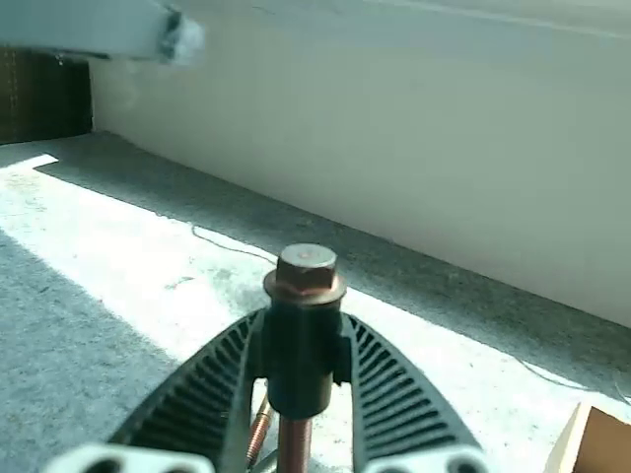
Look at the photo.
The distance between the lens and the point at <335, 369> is 12.0 cm.
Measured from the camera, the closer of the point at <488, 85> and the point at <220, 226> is the point at <488, 85>.
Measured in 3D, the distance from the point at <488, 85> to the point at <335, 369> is 37.0 cm.
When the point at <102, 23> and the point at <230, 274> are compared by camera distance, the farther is the point at <230, 274>.
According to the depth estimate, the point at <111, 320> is 32.6 cm from the camera.
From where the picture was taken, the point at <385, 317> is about 37.8 cm away.
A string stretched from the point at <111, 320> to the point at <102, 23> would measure 27.8 cm.
